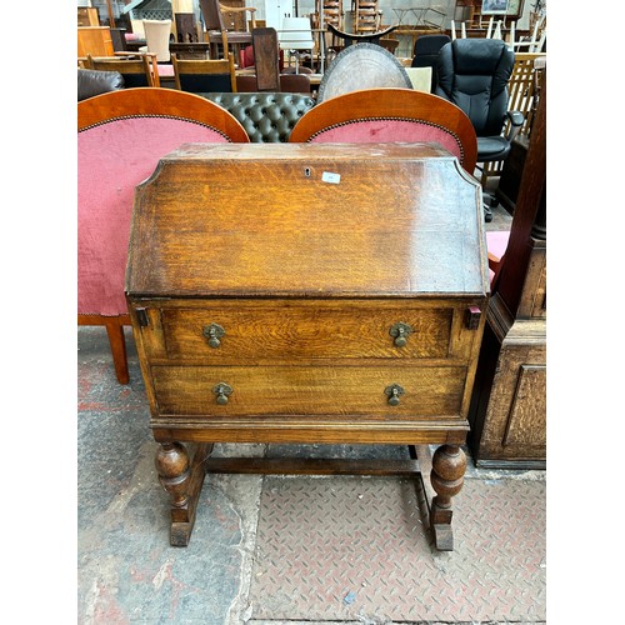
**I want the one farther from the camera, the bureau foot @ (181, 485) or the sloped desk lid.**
The bureau foot

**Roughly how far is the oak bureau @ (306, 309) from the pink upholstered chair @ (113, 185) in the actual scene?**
87 centimetres

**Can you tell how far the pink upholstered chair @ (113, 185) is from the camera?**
193 centimetres

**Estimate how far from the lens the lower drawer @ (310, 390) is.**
148 centimetres

